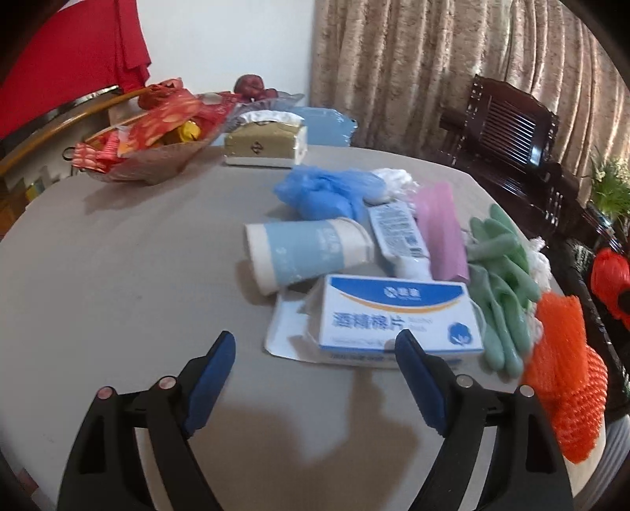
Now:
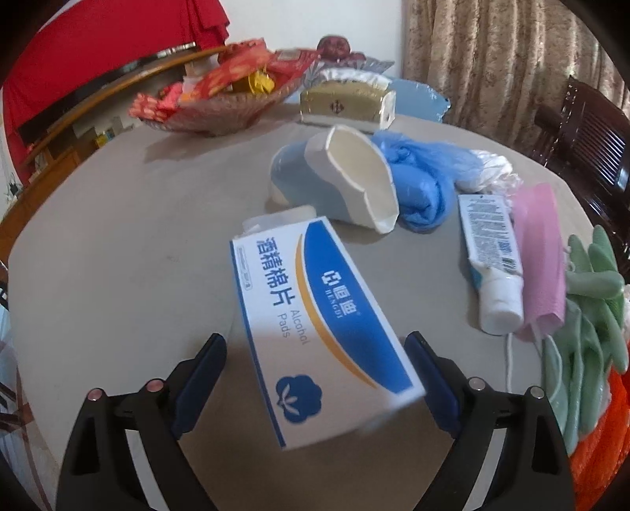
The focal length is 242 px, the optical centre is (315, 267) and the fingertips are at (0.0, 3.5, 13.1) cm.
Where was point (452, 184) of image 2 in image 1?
[361, 201]
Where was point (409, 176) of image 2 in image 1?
[327, 200]
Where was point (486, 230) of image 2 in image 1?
[394, 230]
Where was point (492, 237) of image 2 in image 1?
[399, 235]
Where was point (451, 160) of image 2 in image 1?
[358, 183]
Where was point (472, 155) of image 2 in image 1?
[374, 176]
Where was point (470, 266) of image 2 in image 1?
[384, 259]
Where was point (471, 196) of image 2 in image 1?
[378, 207]
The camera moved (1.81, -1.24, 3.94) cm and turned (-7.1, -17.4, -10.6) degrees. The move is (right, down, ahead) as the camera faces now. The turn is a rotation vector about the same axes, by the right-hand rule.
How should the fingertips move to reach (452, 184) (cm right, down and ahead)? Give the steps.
In image 1: (361, 201)
Lens distortion: too large to triangulate
Depth: about 15.5 cm
Right of the camera: about 10.4 cm
Down from the camera: about -6.3 cm
From the fingertips = (right, down, depth) - fingertips = (10.4, -6.3, 15.5) - (0.0, 3.5, 13.1) = (10.4, -9.8, 2.4) cm
Between the fingers? no
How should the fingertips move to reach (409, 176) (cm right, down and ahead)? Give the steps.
In image 1: (327, 200)
Lens distortion: too large to triangulate
Depth: about 14.9 cm
Right of the camera: about 6.4 cm
Down from the camera: about -6.2 cm
From the fingertips = (right, down, depth) - fingertips = (6.4, -6.2, 14.9) - (0.0, 3.5, 13.1) = (6.4, -9.7, 1.8) cm
Between the fingers? no
